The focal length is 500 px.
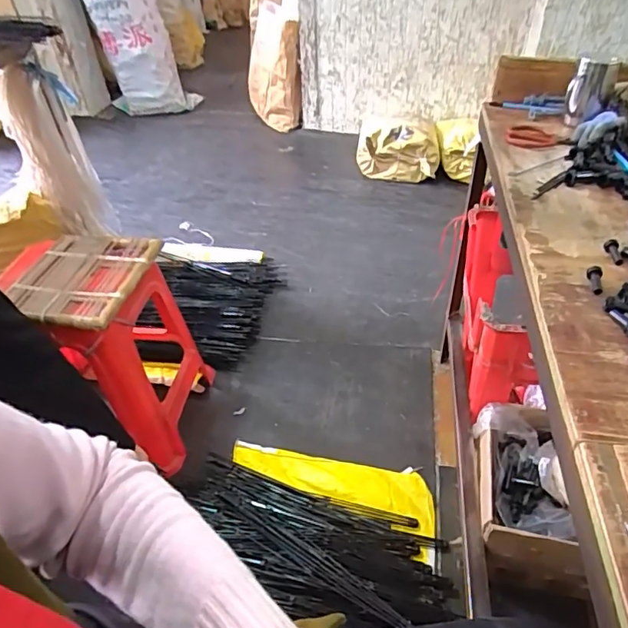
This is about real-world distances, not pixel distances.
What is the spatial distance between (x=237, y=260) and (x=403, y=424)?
2.927 feet

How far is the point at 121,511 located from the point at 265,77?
270.6cm

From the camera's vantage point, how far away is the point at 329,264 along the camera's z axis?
1863 mm

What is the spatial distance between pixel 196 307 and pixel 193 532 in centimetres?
134.3

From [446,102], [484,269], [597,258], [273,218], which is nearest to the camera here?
[597,258]

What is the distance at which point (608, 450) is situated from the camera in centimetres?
40.2

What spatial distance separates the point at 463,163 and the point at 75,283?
1.697m

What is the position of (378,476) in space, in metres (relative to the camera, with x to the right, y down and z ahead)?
(0.159, 0.397, 1.186)

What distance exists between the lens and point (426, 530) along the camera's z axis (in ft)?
3.510

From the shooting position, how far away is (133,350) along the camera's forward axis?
3.719ft

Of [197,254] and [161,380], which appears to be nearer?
[161,380]

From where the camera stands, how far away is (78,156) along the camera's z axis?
165.0 centimetres

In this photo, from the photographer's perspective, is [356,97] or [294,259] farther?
[356,97]

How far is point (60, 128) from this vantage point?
1.588 metres

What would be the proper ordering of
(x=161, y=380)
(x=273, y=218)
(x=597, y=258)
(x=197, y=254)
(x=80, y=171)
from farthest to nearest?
(x=273, y=218)
(x=197, y=254)
(x=80, y=171)
(x=161, y=380)
(x=597, y=258)

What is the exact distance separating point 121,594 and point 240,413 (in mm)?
1058

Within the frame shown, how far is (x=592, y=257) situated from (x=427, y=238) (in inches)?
54.41

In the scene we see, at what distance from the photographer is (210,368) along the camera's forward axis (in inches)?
58.49

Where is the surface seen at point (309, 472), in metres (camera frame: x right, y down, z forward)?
(-0.008, 0.389, 1.212)

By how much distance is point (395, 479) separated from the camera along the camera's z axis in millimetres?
1165

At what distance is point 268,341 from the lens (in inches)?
62.22

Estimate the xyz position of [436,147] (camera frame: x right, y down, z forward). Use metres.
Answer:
(0.552, -0.730, 2.253)

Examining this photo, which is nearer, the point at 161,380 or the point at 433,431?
the point at 433,431
